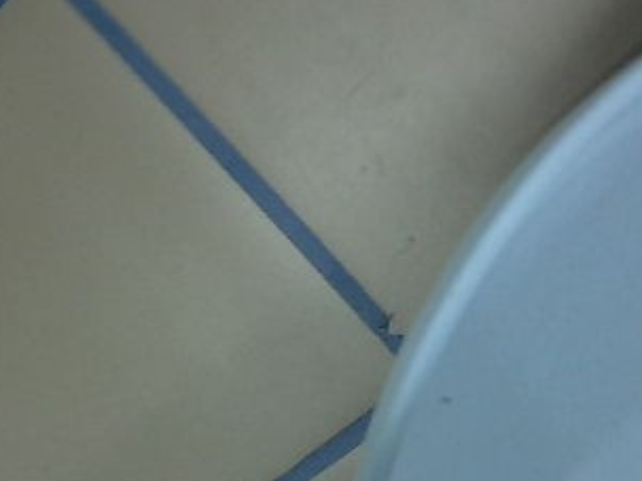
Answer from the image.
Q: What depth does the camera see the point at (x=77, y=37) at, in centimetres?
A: 44.1
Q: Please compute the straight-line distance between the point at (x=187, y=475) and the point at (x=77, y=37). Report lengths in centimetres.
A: 22.3
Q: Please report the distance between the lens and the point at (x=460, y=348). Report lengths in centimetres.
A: 20.0
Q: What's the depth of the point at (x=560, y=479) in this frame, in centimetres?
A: 21.6
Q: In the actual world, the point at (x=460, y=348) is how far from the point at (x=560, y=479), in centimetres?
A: 4.1
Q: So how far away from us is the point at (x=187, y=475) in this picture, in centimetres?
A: 49.6
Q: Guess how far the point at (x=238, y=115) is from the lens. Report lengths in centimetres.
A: 43.3
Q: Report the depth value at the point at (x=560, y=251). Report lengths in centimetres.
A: 20.5
